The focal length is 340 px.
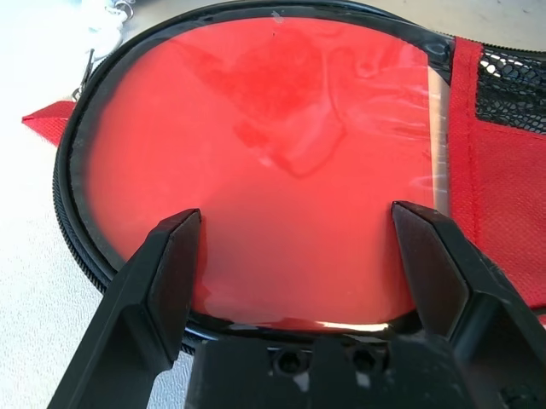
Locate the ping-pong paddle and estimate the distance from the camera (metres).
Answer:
(257, 231), 0.124 metres

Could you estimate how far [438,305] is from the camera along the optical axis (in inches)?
3.36

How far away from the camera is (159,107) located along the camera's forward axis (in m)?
0.153

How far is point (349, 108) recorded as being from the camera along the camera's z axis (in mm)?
155

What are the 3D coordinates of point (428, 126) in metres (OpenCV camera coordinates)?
(0.068, -0.035, 0.147)

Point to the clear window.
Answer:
(281, 102)

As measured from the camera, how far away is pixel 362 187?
133 millimetres

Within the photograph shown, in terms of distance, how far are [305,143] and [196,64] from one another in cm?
7.1

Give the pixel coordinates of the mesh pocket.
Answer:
(512, 89)

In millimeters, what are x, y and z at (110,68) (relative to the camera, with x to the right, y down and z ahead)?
(-77, -65, 158)

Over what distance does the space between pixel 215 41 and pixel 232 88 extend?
0.033 meters

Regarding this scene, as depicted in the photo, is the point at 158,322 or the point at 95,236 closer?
the point at 158,322

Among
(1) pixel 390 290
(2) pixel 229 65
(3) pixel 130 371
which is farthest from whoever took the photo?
(2) pixel 229 65

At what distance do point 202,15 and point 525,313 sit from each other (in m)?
0.192

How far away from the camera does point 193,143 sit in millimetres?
145

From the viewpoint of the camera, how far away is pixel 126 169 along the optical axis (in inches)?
5.40

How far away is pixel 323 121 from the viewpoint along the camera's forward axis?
0.494 feet

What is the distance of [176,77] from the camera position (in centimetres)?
16.1

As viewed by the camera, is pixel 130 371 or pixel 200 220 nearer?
pixel 130 371
